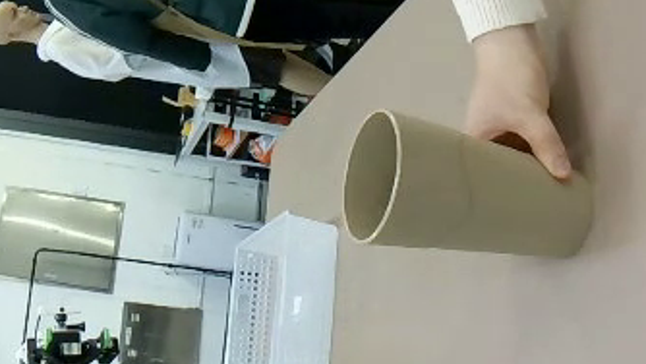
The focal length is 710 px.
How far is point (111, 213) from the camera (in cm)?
421.4
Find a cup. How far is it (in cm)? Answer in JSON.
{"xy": [463, 182], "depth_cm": 40.5}
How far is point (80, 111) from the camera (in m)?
4.215
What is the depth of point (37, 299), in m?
4.032
